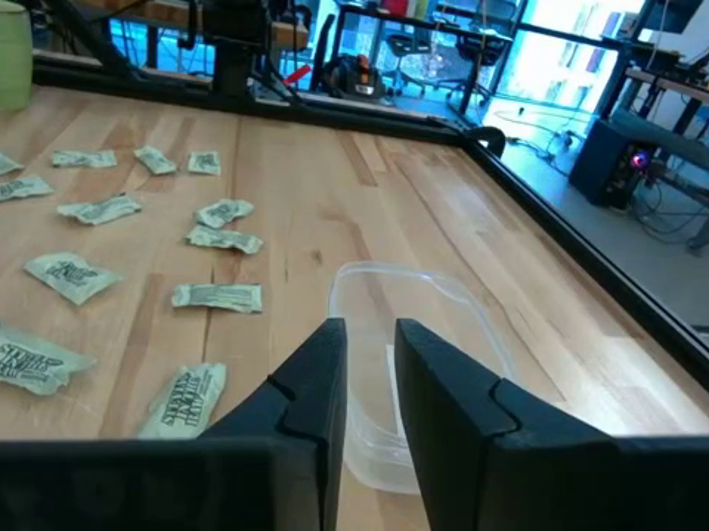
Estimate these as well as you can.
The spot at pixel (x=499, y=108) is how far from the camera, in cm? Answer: 414.6 cm.
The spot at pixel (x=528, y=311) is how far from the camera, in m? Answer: 0.402 m.
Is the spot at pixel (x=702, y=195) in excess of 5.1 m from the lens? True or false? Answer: False.
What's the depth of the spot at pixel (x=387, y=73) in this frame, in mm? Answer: 3852 mm.
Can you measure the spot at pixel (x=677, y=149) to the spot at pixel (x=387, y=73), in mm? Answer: 2113 mm.
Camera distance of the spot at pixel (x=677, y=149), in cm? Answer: 322.9 cm.
